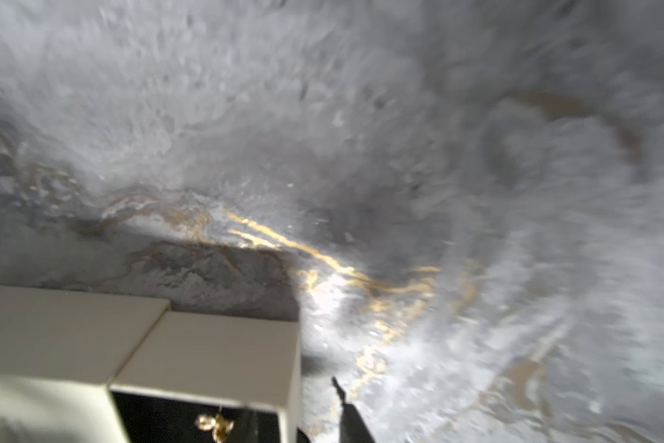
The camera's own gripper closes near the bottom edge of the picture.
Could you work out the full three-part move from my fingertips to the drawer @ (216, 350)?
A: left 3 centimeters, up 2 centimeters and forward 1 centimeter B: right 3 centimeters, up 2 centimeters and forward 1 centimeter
A: left 3 centimeters, up 2 centimeters and forward 1 centimeter
